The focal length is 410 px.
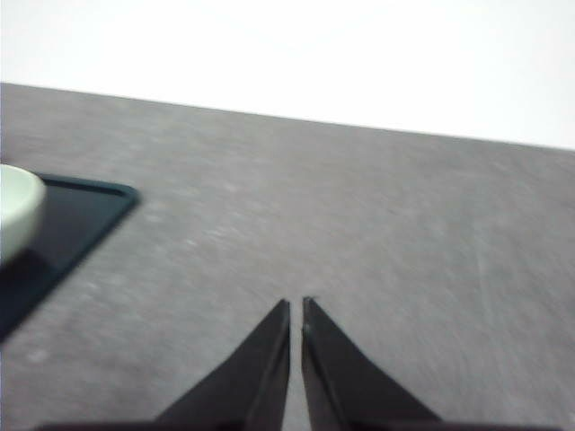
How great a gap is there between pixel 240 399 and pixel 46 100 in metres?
0.76

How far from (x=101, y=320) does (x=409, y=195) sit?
0.36m

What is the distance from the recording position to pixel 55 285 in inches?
12.27

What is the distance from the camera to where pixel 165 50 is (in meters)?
0.68

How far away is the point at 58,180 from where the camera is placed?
43.9 centimetres

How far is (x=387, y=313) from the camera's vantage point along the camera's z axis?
322 millimetres

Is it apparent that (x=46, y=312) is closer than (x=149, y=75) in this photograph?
Yes

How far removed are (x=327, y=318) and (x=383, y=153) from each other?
20.88 inches

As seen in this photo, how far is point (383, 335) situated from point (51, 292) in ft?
0.82

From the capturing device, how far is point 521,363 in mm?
291

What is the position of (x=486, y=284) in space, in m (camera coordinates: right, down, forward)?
(0.171, 0.062, 0.364)

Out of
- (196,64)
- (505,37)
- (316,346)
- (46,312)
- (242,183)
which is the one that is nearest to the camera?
(316,346)

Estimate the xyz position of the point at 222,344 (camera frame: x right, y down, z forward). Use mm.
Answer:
(-51, 90, 282)

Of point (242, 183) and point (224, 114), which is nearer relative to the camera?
point (242, 183)

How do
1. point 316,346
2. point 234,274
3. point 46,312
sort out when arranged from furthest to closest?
point 234,274 → point 46,312 → point 316,346

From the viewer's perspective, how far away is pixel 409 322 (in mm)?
315

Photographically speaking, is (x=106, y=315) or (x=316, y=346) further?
(x=106, y=315)

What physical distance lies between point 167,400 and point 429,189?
0.40 m

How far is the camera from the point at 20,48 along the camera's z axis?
0.71 m

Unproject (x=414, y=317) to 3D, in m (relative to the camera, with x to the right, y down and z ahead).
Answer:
(0.094, 0.081, 0.321)

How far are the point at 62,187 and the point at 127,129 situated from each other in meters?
0.19

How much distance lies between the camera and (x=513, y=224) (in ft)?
1.51

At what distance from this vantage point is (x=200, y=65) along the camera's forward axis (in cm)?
68.8
